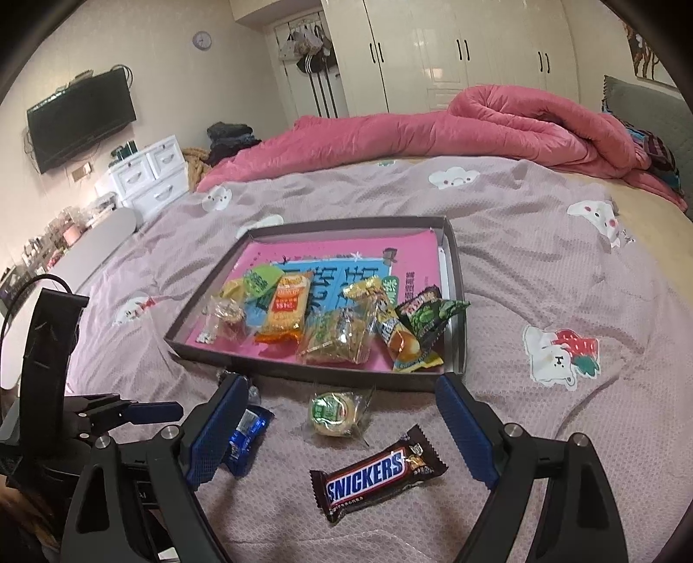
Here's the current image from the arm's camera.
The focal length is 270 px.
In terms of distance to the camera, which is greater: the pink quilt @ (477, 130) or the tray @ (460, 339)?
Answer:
the pink quilt
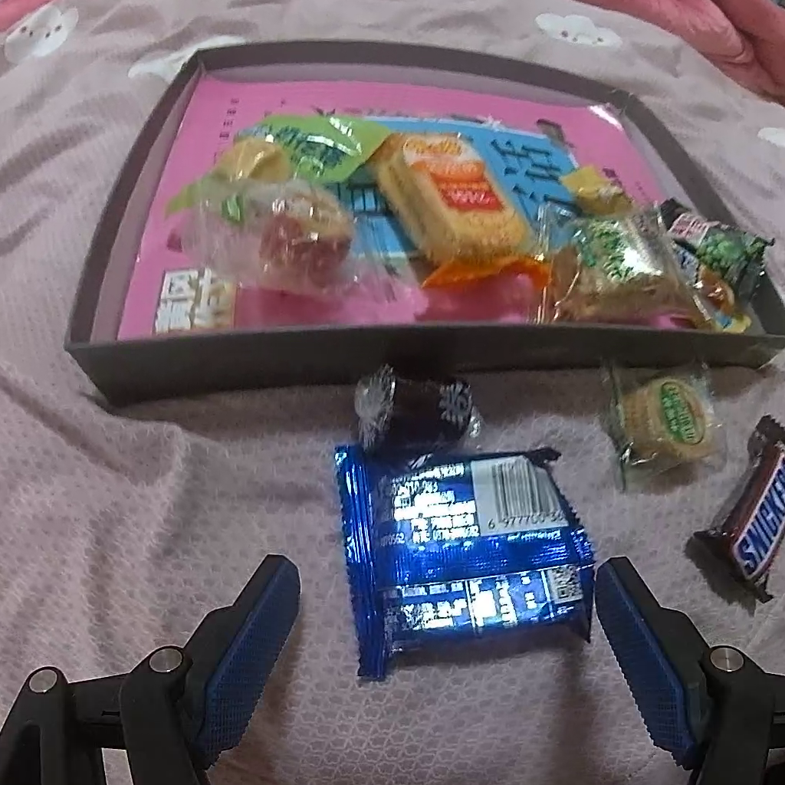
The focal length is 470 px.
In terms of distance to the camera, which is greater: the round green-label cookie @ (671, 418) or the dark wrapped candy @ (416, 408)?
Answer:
the round green-label cookie
